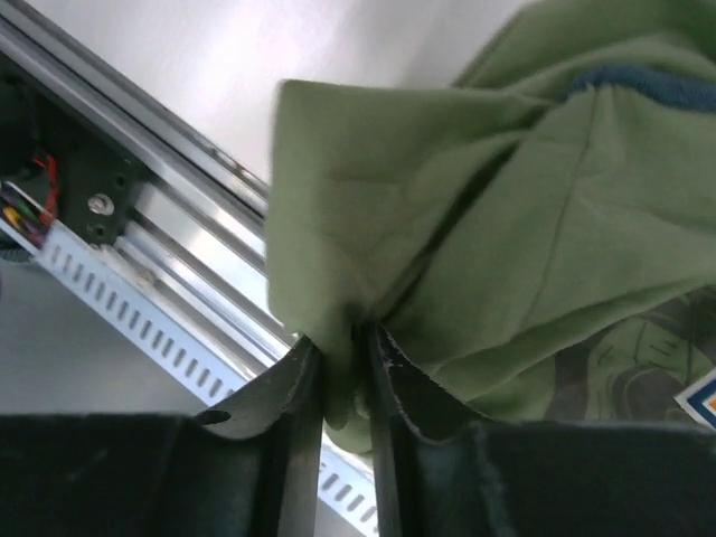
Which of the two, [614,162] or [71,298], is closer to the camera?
[614,162]

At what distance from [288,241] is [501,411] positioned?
0.397 ft

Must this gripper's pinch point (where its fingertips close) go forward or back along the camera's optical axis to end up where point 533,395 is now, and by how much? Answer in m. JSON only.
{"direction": "forward", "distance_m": 0.041}

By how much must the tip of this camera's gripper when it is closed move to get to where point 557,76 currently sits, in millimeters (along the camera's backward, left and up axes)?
(-11, -77, 92)

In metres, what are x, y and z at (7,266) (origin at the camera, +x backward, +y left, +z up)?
(-0.339, 0.275, 0.004)

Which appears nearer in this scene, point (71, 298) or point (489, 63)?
point (489, 63)

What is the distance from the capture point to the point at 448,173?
146 millimetres

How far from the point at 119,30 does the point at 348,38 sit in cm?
14.5

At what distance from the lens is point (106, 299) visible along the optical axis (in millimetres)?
310

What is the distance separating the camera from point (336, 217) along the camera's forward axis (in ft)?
0.427

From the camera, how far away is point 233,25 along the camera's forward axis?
0.776ft

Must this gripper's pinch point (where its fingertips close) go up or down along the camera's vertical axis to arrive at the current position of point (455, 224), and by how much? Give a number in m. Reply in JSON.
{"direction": "up", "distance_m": 0.036}

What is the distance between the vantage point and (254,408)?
0.079 meters

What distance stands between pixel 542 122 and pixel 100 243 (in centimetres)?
28.1

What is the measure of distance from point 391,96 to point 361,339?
7.6 cm

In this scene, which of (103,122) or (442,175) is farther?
(103,122)

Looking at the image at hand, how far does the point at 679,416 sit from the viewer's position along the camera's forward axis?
6.85 inches

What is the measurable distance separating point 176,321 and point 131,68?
161 millimetres

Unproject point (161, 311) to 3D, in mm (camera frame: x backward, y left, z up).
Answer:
(-298, 134, -27)

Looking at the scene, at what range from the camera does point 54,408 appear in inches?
14.24

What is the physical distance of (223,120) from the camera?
9.93 inches

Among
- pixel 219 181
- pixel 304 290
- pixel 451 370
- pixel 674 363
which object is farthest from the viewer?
pixel 219 181

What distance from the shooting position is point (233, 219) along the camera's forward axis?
10.50 inches

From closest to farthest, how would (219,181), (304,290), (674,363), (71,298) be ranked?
(304,290)
(674,363)
(219,181)
(71,298)

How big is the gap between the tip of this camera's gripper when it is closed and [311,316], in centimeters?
2.6

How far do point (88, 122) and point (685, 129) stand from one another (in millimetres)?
312

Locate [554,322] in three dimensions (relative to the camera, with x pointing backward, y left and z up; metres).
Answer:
(-0.154, -0.069, -0.018)
